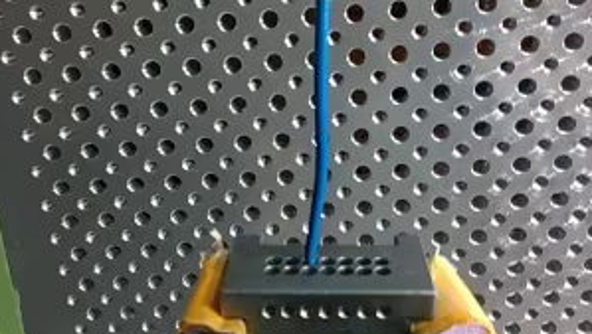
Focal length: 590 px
What's the distance to the point at (539, 133) from the camera position? In cm, please. Format: JSON
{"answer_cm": 29.2}

How far from the camera would you say the grey connector at (327, 279) is? In cm, please. Format: JSON
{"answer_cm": 11.4}

What's the distance from my viewpoint to the point at (301, 190)? In cm, please. Format: JSON
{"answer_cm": 31.6}

Compute the norm of the vector from the grey connector at (327, 279) to the point at (539, 133). In cm, please. Format: JSON
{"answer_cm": 21.5}

Check whether the point at (591, 30) lies at a greater depth than the point at (343, 313). Format: JSON
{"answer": true}

